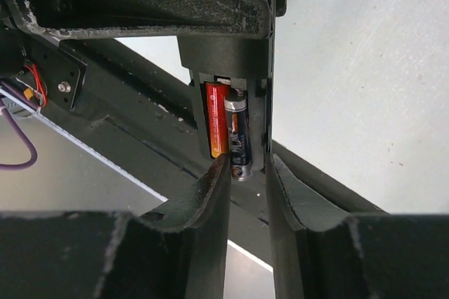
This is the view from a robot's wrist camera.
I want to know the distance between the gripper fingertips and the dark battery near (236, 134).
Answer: 0.019 metres
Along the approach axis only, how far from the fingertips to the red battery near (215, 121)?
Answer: 0.006 metres
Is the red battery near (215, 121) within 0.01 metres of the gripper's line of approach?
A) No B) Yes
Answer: A)
